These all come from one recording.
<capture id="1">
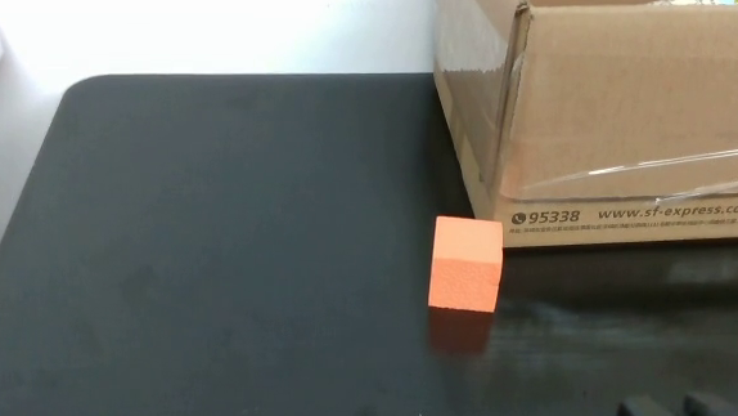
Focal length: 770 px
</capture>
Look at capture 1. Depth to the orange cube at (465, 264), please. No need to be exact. ~0.41 meters
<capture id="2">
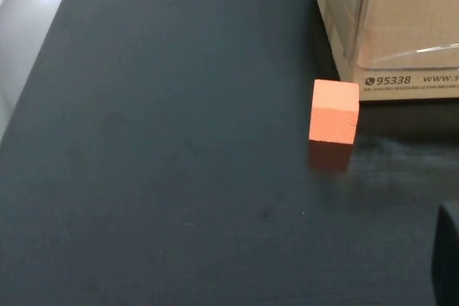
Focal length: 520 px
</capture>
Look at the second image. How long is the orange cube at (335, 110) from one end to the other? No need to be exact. ~0.05 meters
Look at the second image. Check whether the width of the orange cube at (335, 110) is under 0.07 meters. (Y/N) Y
